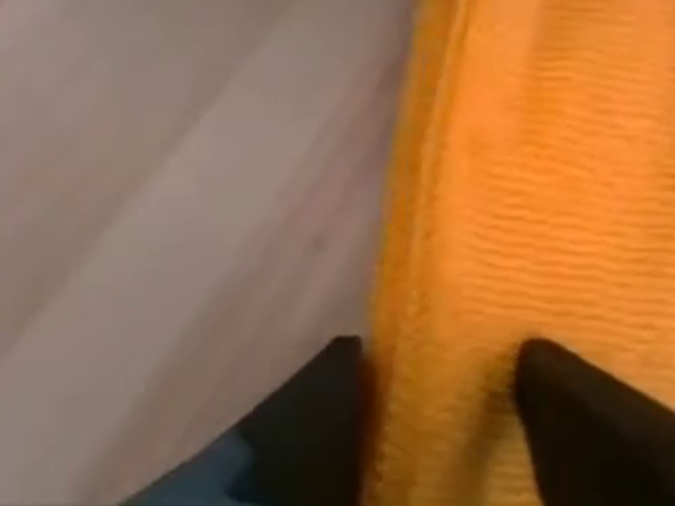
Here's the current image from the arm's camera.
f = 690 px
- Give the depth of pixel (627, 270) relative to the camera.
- Approximately 10.3 cm.
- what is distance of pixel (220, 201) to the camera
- Approximately 10.0 cm.
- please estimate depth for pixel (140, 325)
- Approximately 9.9 cm.
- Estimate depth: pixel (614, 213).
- Approximately 10.6 cm.
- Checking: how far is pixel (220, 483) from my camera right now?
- Approximately 6.5 cm.
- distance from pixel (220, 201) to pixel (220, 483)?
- Approximately 4.6 cm.
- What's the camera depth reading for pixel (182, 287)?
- Approximately 9.9 cm.
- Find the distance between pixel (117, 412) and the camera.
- Approximately 9.8 cm.
